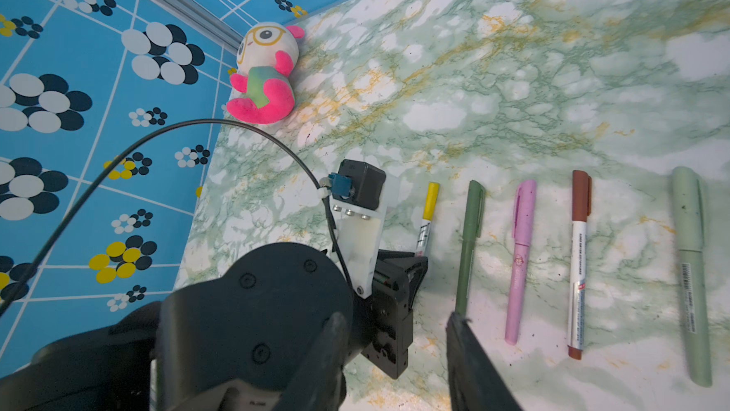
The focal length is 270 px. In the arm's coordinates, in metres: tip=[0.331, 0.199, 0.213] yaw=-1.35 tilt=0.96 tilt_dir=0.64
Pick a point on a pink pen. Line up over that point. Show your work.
Pink pen: at (527, 191)
Where the gripper would land: (500, 302)
Error right in the picture ≈ 0.040 m
Error up in the picture ≈ 0.090 m
Picture right, in the arm's axes = (cos(yaw), sin(yaw)) = (cos(-1.35), sin(-1.35)) = (0.219, -0.976)
Picture up, in the arm's axes = (-sin(yaw), cos(yaw)) = (0.976, 0.219)
Move = error right × picture right + error up × picture up = 0.040 × (0.219, -0.976) + 0.090 × (0.976, 0.219) = (0.097, -0.019) m
Goal = tip + move = (0.331, 0.199) + (0.097, -0.019) = (0.428, 0.180) m
Distance to move = √(0.097² + (-0.019)²) = 0.099 m
Lined up before moving (within 0.02 m)? 0.099 ≥ 0.02, so no
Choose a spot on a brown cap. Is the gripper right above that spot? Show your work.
Brown cap: at (582, 181)
Where the gripper would land: (500, 302)
Error right in the picture ≈ 0.083 m
Error up in the picture ≈ 0.091 m
Picture right, in the arm's axes = (cos(yaw), sin(yaw)) = (cos(-1.35), sin(-1.35)) = (0.219, -0.976)
Picture up, in the arm's axes = (-sin(yaw), cos(yaw)) = (0.976, 0.219)
Move = error right × picture right + error up × picture up = 0.083 × (0.219, -0.976) + 0.091 × (0.976, 0.219) = (0.107, -0.061) m
Goal = tip + move = (0.331, 0.199) + (0.107, -0.061) = (0.438, 0.138) m
Distance to move = √(0.107² + (-0.061)²) = 0.123 m
Lined up (within 0.02 m)? 0.123 ≥ 0.02, so no
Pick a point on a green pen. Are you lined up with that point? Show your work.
Green pen: at (686, 182)
Where the gripper would land: (500, 302)
Error right in the picture ≈ 0.145 m
Error up in the picture ≈ 0.077 m
Picture right, in the arm's axes = (cos(yaw), sin(yaw)) = (cos(-1.35), sin(-1.35)) = (0.219, -0.976)
Picture up, in the arm's axes = (-sin(yaw), cos(yaw)) = (0.976, 0.219)
Move = error right × picture right + error up × picture up = 0.145 × (0.219, -0.976) + 0.077 × (0.976, 0.219) = (0.107, -0.125) m
Goal = tip + move = (0.331, 0.199) + (0.107, -0.125) = (0.438, 0.074) m
Distance to move = √(0.107² + (-0.125)²) = 0.165 m
Lined up (within 0.02 m)? 0.165 ≥ 0.02, so no
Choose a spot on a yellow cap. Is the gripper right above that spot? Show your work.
Yellow cap: at (433, 188)
Where the gripper would land: (500, 302)
Error right in the picture ≈ -0.054 m
Error up in the picture ≈ 0.111 m
Picture right, in the arm's axes = (cos(yaw), sin(yaw)) = (cos(-1.35), sin(-1.35)) = (0.219, -0.976)
Picture up, in the arm's axes = (-sin(yaw), cos(yaw)) = (0.976, 0.219)
Move = error right × picture right + error up × picture up = -0.054 × (0.219, -0.976) + 0.111 × (0.976, 0.219) = (0.097, 0.077) m
Goal = tip + move = (0.331, 0.199) + (0.097, 0.077) = (0.428, 0.276) m
Distance to move = √(0.097² + 0.077²) = 0.124 m
Lined up (within 0.02 m)? 0.124 ≥ 0.02, so no
